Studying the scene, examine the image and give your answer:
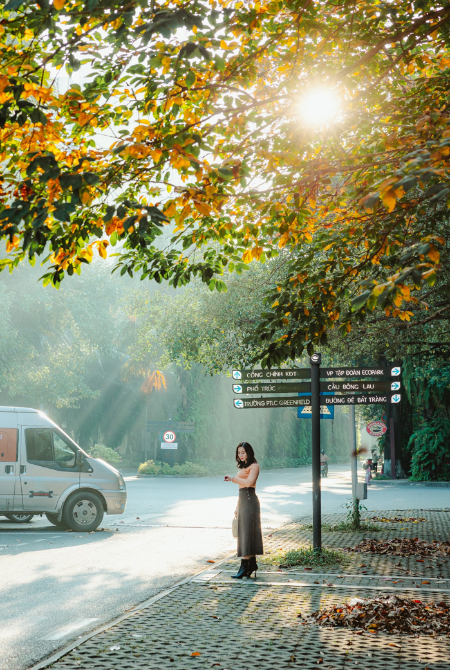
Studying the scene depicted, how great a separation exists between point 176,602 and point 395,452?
93.9 ft

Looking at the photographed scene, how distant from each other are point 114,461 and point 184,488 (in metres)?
13.7

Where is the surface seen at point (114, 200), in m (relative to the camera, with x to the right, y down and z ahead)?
(-0.97, -1.17, 5.89)

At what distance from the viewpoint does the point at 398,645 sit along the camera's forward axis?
5309 mm

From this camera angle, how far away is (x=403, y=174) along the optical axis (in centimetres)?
420

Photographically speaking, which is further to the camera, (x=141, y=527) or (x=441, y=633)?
(x=141, y=527)

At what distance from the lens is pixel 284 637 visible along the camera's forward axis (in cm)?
554

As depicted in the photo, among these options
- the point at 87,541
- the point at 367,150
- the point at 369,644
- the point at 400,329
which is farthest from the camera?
the point at 400,329

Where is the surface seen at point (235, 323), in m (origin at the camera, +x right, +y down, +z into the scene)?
(0.30, -0.35, 19.69)

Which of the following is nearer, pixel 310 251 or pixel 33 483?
pixel 310 251

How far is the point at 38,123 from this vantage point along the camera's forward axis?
6039 millimetres

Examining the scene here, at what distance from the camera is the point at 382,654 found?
504 cm

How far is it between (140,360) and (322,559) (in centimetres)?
2746

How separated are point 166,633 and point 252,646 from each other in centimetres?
83

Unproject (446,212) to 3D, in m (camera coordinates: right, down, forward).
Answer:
(2.12, -1.17, 6.44)

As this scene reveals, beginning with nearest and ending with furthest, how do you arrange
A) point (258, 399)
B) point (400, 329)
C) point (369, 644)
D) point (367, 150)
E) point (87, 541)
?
point (369, 644) < point (367, 150) < point (258, 399) < point (87, 541) < point (400, 329)

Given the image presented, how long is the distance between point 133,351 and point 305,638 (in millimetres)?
29292

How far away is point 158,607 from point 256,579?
194 centimetres

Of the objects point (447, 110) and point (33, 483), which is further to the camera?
point (33, 483)

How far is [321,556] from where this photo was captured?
9438mm

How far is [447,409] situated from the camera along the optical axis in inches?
1273

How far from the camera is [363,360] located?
28.3 metres

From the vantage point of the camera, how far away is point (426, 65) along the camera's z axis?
8.27 meters
